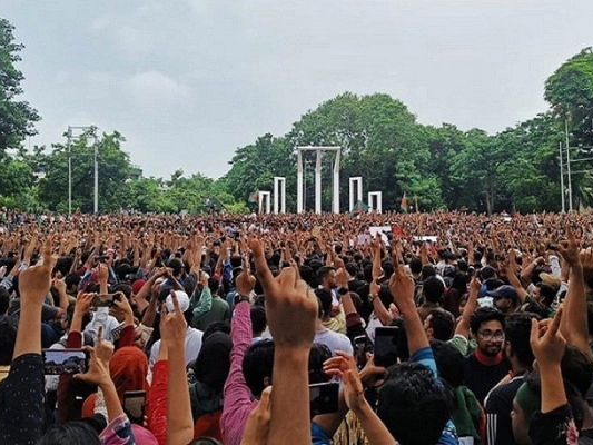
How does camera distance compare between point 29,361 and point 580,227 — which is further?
point 580,227

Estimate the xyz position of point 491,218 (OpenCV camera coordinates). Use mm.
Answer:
(8875, -178, 30416)

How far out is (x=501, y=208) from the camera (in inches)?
2112

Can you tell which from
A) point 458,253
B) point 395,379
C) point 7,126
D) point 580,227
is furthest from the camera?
point 7,126

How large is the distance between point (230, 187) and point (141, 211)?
15.3m

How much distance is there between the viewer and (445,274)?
8.80 m

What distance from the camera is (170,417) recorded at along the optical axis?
2.49 meters

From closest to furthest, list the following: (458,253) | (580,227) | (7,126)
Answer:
(458,253) → (580,227) → (7,126)

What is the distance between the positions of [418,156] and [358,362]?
54.1 metres

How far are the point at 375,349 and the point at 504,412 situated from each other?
768mm

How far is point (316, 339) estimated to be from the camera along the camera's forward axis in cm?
415

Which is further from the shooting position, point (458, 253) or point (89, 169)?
point (89, 169)

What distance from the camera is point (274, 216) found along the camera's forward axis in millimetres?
34531

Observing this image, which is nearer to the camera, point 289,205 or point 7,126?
point 7,126

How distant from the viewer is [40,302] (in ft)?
8.42

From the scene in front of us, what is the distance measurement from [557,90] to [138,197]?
1298 inches

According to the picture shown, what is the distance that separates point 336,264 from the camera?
702 centimetres

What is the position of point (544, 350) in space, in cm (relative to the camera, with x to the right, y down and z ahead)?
(88, 46, 237)

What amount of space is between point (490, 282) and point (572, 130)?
4218cm

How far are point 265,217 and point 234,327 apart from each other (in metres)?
30.3

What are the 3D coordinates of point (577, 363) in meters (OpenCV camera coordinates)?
(1.14, 0.57, 2.70)

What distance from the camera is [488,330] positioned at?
12.9 feet

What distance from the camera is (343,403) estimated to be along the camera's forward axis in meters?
2.36
